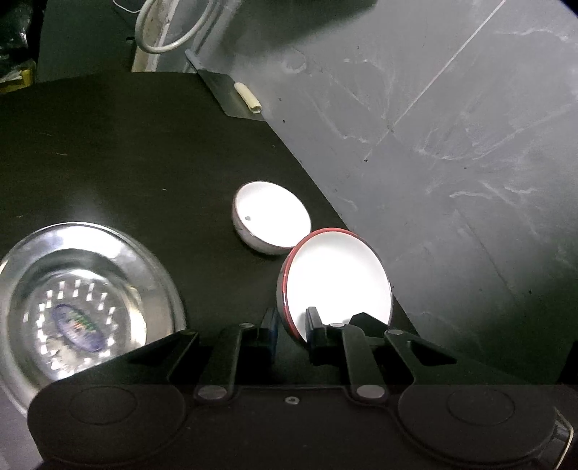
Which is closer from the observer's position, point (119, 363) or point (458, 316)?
point (119, 363)

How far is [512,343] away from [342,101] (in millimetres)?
407

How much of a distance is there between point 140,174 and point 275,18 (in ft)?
1.246

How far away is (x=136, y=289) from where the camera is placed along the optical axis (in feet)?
0.606

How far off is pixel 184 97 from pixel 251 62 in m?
0.162

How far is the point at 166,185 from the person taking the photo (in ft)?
0.907

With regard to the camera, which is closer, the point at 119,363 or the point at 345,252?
the point at 119,363

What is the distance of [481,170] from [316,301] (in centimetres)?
23.9

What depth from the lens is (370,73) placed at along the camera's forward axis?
29.5 centimetres

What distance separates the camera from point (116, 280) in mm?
183

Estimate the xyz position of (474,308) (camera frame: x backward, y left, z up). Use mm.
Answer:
(-283, -235, -76)

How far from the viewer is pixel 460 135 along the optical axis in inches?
9.63

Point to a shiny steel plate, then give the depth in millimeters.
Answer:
(75, 310), 157 millimeters

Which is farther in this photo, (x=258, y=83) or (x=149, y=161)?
(x=258, y=83)

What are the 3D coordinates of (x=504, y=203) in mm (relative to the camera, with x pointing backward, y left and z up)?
(-229, -237, 51)

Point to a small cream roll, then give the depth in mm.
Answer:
(247, 96), 442 mm

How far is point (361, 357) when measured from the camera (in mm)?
75

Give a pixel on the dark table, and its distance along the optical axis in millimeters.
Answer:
(126, 152), 270 millimeters

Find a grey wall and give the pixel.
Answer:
(451, 144)

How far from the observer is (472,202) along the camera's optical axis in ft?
0.848

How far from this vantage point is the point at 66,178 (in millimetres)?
212
